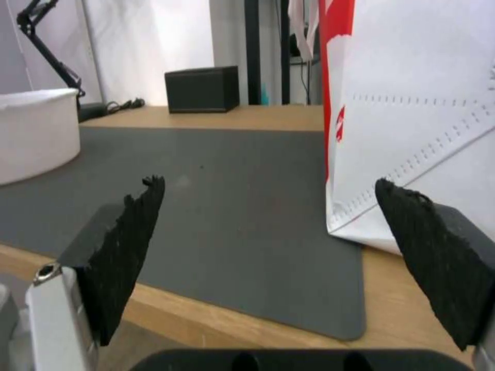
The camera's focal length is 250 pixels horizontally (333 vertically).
Q: Which object, the black box or the bag, has more distance to the camera?
A: the black box
Q: Measure longest side of the black box.
A: 22.8cm
